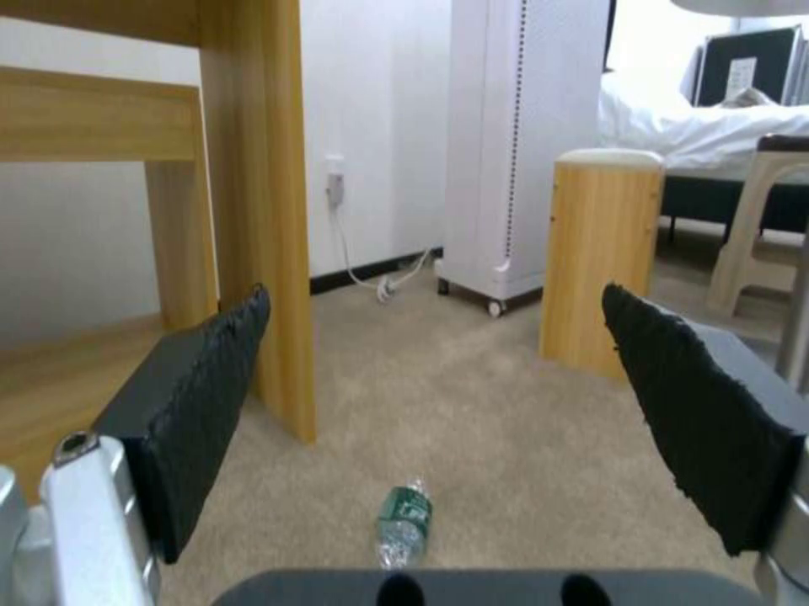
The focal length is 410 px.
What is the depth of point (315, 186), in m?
1.481
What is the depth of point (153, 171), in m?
0.906
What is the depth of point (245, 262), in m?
0.848
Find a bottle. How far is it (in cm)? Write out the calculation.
Position in the image: (404, 521)
Edges: (376, 526), (430, 526)
Span in the image = 430 - 376 = 54 px
Physical span ≈ 7.4 cm
Distance = focal length * physical span / span in the image = 410 * 7.4 / 54 = 56.2 cm
